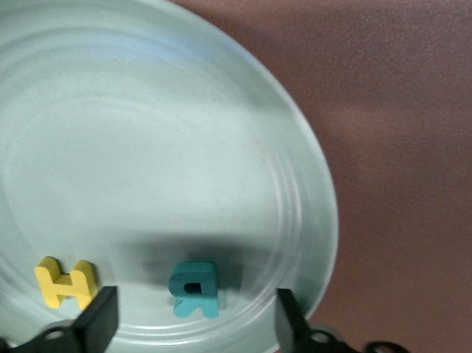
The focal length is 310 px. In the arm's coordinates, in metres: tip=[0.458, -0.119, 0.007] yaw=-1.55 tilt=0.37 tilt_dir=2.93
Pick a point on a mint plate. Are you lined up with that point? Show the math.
Mint plate: at (118, 138)
Spot straight below the gripper: (198, 305)
Gap right in the image ≈ -0.032 m
Gap up in the image ≈ 0.089 m
Image right, in the arm's axes = (cos(yaw), sin(yaw)) = (cos(-1.55), sin(-1.55)) = (0.021, -1.000)
Image up, in the arm's axes = (-sin(yaw), cos(yaw)) = (1.000, 0.021)
Move = gap right · image right + gap up · image up = -0.032 · (0.021, -1.000) + 0.089 · (1.000, 0.021) = (0.088, 0.034) m
New position = tip + move = (0.458, -0.119) + (0.088, 0.034) = (0.546, -0.085) m
Distance to move = √(0.088² + 0.034²) = 0.094 m
Lined up (within 0.02 m)? 0.094 ≥ 0.02, so no
